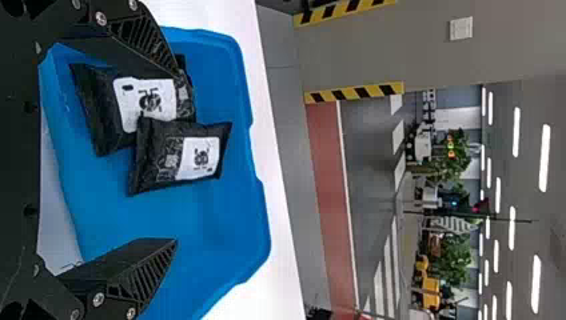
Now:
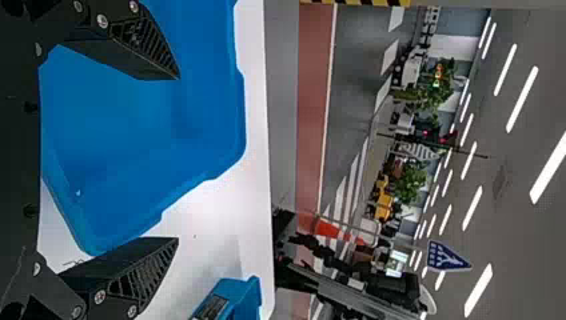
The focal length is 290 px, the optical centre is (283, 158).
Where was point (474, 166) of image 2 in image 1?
[520, 232]
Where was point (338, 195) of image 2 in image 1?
[376, 285]
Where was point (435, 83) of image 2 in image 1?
[450, 153]
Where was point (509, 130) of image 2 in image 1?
[543, 189]
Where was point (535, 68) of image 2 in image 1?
[547, 126]
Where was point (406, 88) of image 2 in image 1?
[422, 162]
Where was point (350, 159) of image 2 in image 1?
[381, 242]
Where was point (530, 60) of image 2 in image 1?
[539, 119]
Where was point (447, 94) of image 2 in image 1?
[466, 161]
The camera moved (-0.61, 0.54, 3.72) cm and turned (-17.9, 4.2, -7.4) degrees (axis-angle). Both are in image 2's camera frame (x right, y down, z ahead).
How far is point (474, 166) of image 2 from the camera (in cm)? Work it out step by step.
Same point in image 1: (520, 232)
Lens distortion: small
Without the rotation = (520, 232) rotated by (17.9, -4.2, 7.4) degrees = (473, 164)
Shift in y = 164 − 166 = -2 px, too small to triangulate
Depth ≈ 740.5 cm
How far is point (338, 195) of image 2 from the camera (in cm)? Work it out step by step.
Same point in image 1: (376, 285)
Lens distortion: small
Without the rotation = (376, 285) rotated by (17.9, -4.2, 7.4) degrees = (337, 194)
Shift in x = 337 − 338 = -1 px, too small to triangulate
Depth ≈ 546.3 cm
